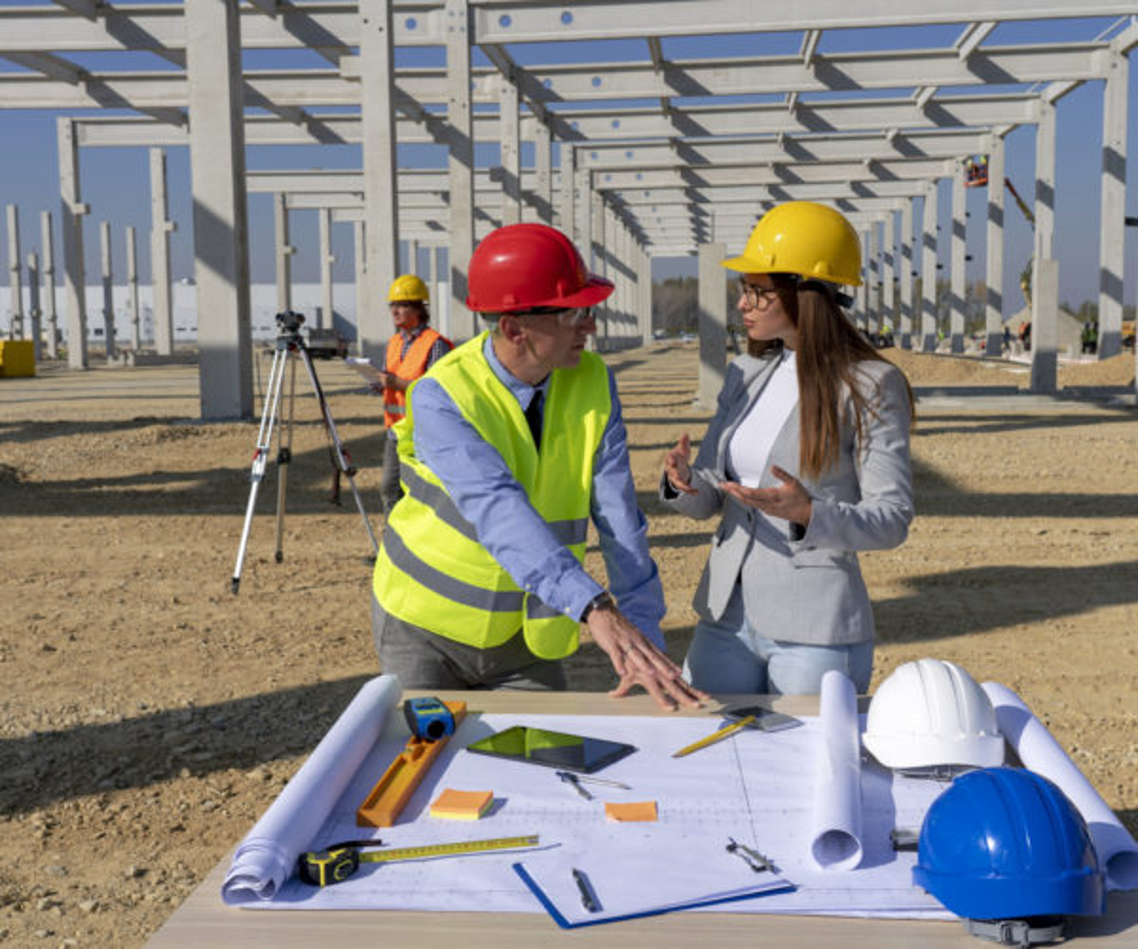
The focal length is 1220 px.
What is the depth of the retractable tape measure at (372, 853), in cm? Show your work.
Edges: (298, 877), (533, 835)
Actual span ~ 34.6 cm
Apparent span = sqrt((533 - 298)**2 + (877 - 835)**2) = 239 px
Depth = focal length * actual span / apparent span = 1220 * 34.6 / 239 = 176.6 cm
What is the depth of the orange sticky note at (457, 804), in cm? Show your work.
Edges: (431, 803), (491, 806)
Actual span ~ 9.6 cm
Apparent span = sqrt((491 - 431)**2 + (806 - 803)**2) = 60 px
Depth = focal length * actual span / apparent span = 1220 * 9.6 / 60 = 195.2 cm
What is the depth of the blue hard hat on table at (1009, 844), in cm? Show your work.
Edges: (914, 870), (1101, 870)
Actual span ~ 24.1 cm
Apparent span = 1101 - 914 = 187 px
Depth = focal length * actual span / apparent span = 1220 * 24.1 / 187 = 157.2 cm
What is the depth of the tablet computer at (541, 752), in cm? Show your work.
Edges: (467, 746), (636, 750)
Actual span ~ 30.6 cm
Apparent span = sqrt((636 - 467)**2 + (750 - 746)**2) = 169 px
Depth = focal length * actual span / apparent span = 1220 * 30.6 / 169 = 220.9 cm
